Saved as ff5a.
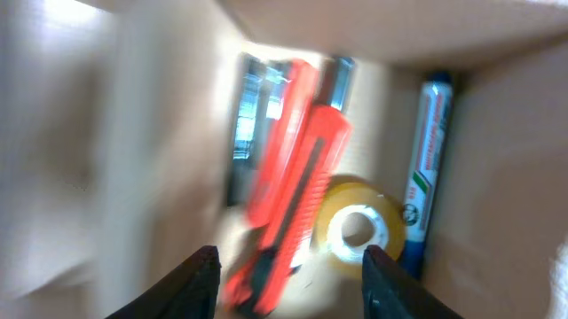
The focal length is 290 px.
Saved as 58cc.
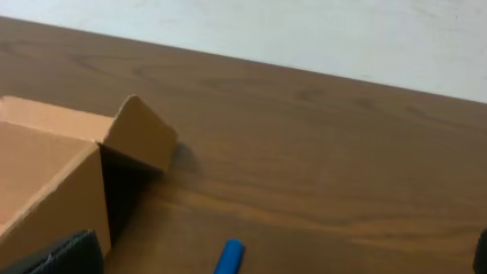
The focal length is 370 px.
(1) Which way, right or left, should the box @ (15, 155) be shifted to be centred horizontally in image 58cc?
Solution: right
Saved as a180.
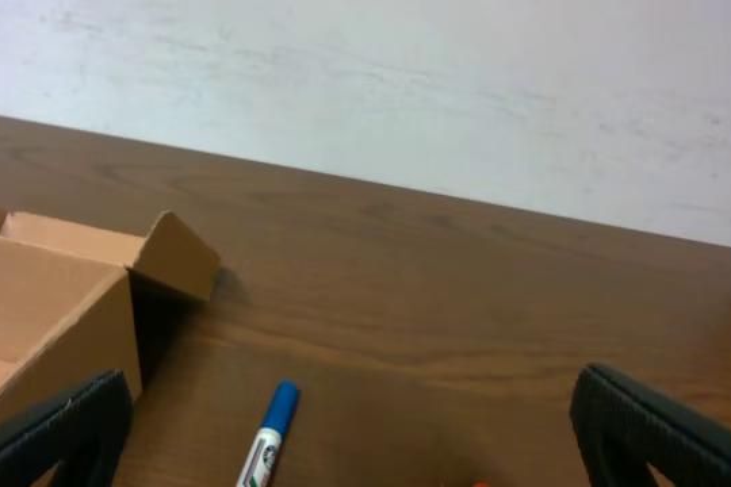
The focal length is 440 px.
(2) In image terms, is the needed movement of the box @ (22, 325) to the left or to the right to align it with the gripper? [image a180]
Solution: right
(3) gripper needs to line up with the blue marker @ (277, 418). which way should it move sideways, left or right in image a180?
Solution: left
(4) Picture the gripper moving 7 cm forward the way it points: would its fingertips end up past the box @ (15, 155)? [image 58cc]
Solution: no
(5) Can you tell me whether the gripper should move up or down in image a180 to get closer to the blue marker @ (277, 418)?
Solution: down
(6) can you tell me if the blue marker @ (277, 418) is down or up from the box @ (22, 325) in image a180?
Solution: down
